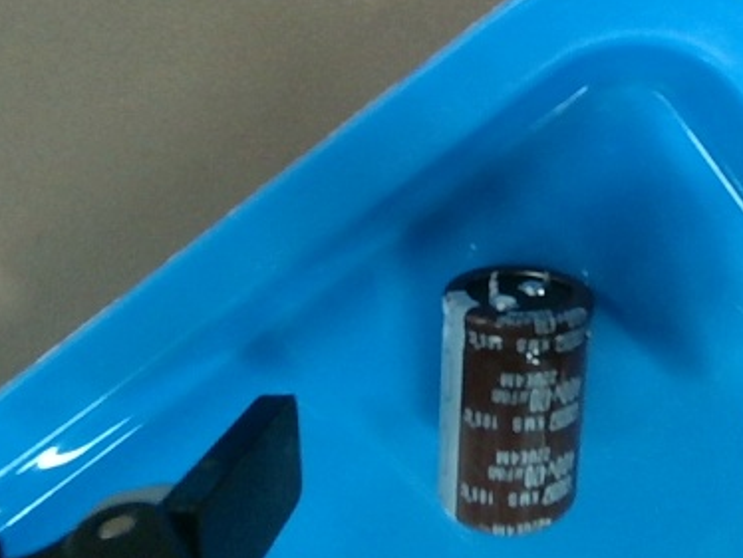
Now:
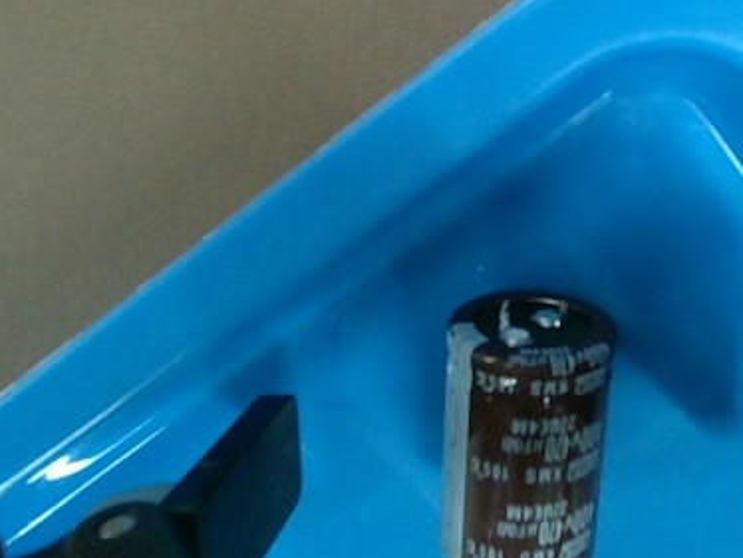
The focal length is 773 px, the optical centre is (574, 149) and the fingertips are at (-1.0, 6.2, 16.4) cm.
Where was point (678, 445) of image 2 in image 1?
[653, 402]
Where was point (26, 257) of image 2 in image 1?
[61, 235]
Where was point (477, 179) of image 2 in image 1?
[468, 164]
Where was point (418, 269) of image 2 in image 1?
[414, 245]
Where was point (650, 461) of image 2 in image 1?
[627, 417]
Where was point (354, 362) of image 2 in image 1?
[356, 328]
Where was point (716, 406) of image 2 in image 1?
[687, 362]
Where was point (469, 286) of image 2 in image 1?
[462, 262]
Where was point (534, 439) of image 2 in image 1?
[519, 391]
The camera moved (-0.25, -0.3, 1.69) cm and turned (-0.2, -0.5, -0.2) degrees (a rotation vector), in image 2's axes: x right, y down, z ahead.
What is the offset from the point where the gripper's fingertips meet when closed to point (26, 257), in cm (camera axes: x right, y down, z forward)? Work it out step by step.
In image 1: (61, 235)
Lens distortion: small
Without the rotation = (61, 235) rotated by (0.2, 0.5, 0.2) degrees = (71, 230)
Parallax in x = 71 − 26 = 45 px
Pixels from centre = 71 − 574 = -503 px
Depth = (focal length × move right − pixels from centre × move ahead) / parallax = (773 × (-0.25) − (-503) × 1.69) / 45 = (-193.25 − (-850.07)) / 45 = 656.82 / 45 = 14.6 cm
Right of the camera ≈ -10.5 cm
Down from the camera ≈ 2.1 cm
From the fingertips = (right, down, depth) − fingertips = (-10.5, 2.1, 14.6) − (-1.0, 6.2, 16.4) = (-9.5, -4.1, -1.8) cm
Between the fingers? no
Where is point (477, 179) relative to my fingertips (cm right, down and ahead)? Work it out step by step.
In image 1: (468, 164)
Lens distortion: small
Without the rotation = (468, 164) rotated by (0.2, 0.5, 0.2) degrees = (475, 161)
Parallax in y = 161 − 179 = -18 px
Pixels from centre = 161 − 149 = 12 px
Depth = (focal length × move down − pixels from centre × move ahead) / parallax = (773 × (-0.3) − 12 × 1.69) / (-18) = (-231.9 − 20.28) / (-18) = -252.18 / (-18) = 14.0 cm
Right of the camera = (x − centre x) × depth / focal length = (477 − 574) × 14.0 / 773 = -1.8 cm
Down from the camera = (y − centre y) × depth / focal length = (179 − 149) × 14.0 / 773 = 0.5 cm
From the fingertips = (right, down, depth) − fingertips = (-1.8, 0.5, 14.0) − (-1.0, 6.2, 16.4) = (-0.8, -5.7, -2.4) cm
Between the fingers? no
